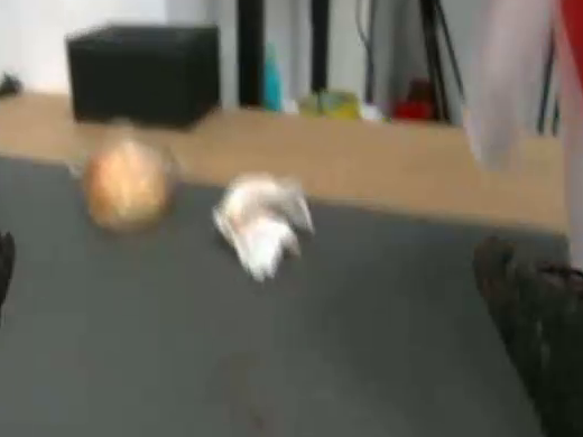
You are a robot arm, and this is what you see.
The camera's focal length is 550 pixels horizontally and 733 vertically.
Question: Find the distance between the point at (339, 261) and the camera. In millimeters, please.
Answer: roughly 483 mm

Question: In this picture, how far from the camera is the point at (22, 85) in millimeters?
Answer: roughly 981 mm

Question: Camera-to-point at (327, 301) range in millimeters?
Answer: roughly 437 mm

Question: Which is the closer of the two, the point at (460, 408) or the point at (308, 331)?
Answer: the point at (460, 408)

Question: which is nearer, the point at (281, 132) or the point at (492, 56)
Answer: the point at (492, 56)

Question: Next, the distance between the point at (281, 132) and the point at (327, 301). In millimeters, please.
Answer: roughly 352 mm

